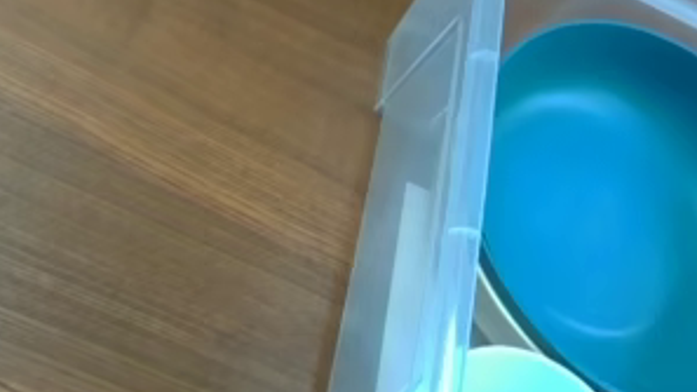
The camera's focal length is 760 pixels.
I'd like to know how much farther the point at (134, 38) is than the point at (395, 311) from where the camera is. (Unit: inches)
2.5 in
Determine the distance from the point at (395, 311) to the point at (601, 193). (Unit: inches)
7.2 in
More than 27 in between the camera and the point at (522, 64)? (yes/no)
no
